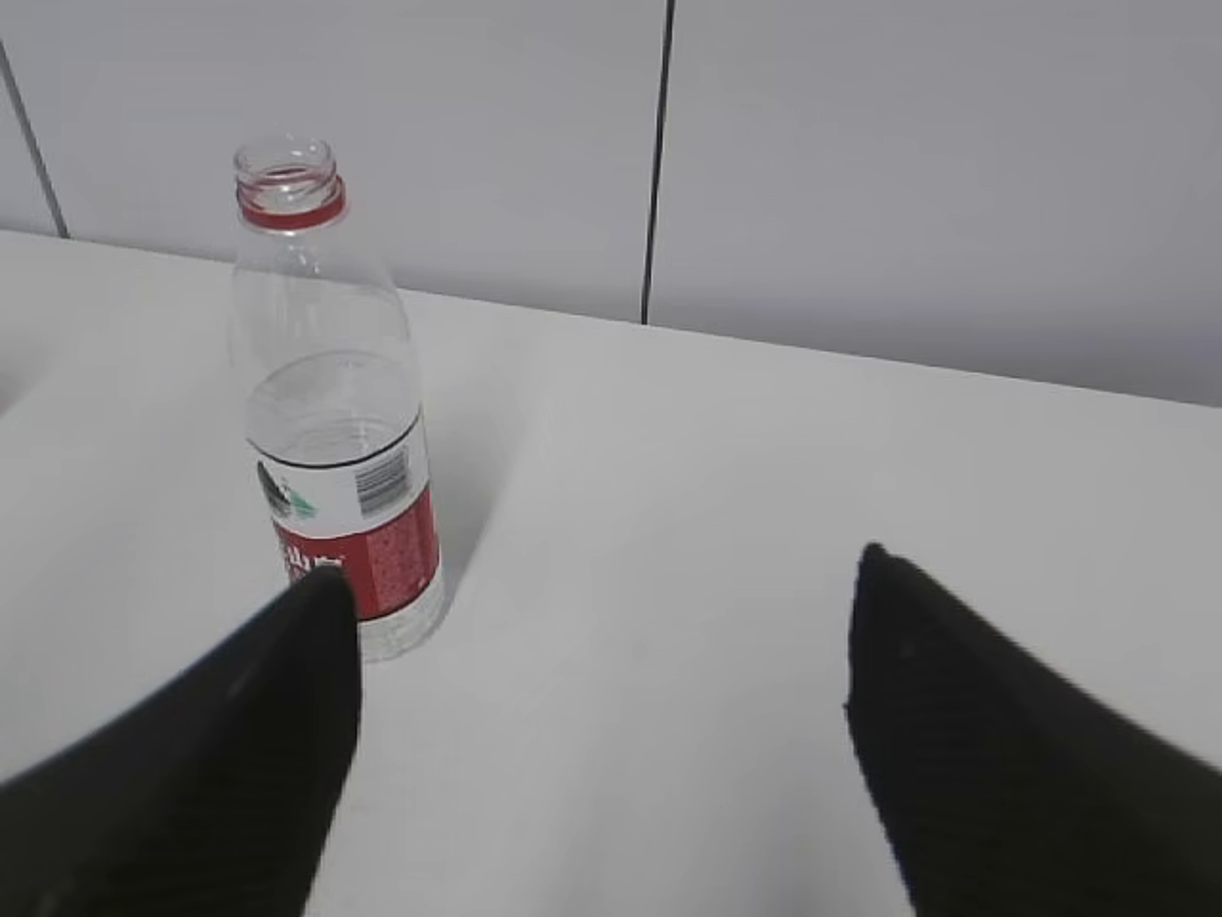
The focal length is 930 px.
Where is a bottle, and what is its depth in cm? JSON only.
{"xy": [319, 342], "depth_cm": 30.8}
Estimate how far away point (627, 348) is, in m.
0.597
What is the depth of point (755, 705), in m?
0.406
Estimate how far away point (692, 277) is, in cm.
60.2
